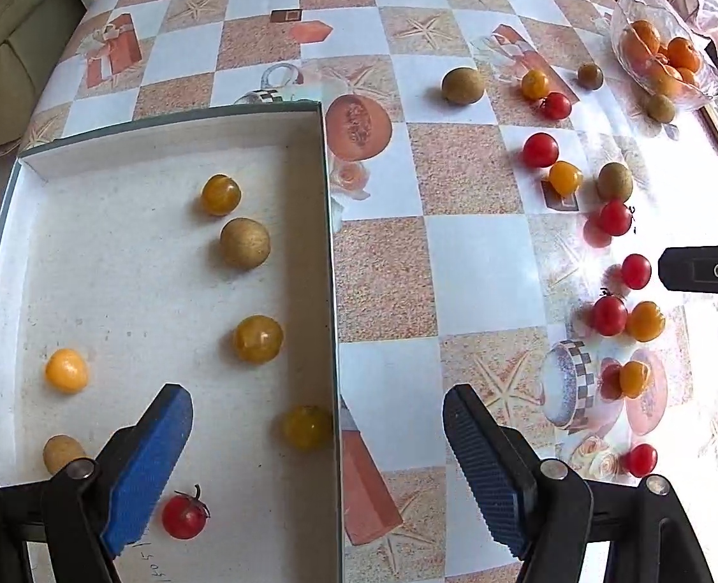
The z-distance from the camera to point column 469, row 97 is 224 millimeters.
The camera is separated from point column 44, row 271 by 194 millimeters.
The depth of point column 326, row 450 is 178 millimeters.
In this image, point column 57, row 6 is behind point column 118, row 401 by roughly 416 millimeters.
